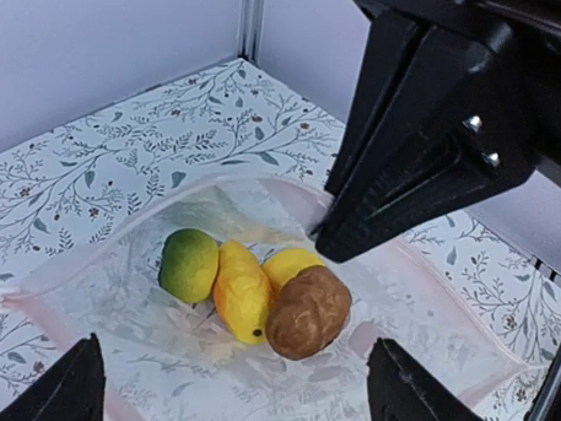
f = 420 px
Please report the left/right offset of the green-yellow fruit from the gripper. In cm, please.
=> Left: 4.6 centimetres.
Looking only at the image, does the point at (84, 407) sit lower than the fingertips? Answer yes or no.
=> Yes.
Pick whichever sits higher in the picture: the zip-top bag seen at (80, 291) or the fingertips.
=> The zip-top bag seen at (80, 291).
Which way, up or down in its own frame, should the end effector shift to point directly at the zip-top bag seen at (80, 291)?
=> Down.
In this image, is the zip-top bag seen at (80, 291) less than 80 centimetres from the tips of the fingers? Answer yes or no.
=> Yes.
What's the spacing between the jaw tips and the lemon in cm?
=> Roughly 32.2 centimetres.
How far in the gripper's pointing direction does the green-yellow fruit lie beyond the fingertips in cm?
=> Roughly 24.1 centimetres.
